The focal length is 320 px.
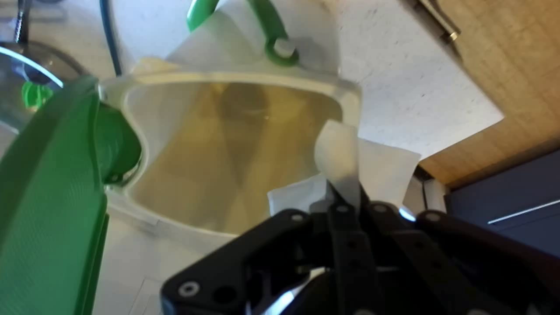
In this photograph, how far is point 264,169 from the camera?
18.43 inches

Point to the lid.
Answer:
(48, 210)

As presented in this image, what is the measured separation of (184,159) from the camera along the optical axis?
434mm

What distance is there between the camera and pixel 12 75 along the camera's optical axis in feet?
1.654

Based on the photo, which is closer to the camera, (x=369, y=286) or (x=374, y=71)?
(x=369, y=286)

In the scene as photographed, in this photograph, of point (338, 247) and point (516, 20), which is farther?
point (516, 20)

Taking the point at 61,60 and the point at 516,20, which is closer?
the point at 61,60

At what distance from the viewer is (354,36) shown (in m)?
0.412

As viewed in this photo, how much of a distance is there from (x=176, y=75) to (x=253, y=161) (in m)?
0.270

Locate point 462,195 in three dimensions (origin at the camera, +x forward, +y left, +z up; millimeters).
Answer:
(1785, -1001, -206)

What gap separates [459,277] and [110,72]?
57.3 centimetres

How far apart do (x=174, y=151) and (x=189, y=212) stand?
85 mm

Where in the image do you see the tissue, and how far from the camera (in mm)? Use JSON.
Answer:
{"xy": [337, 153], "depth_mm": 155}

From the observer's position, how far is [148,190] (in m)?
0.371

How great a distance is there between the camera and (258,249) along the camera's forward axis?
0.100 meters

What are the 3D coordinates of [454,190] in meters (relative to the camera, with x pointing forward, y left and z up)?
(1.884, -1.013, -0.185)

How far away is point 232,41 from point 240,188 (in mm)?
231

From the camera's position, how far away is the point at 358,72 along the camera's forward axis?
0.450 metres

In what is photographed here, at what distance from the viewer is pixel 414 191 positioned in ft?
5.949
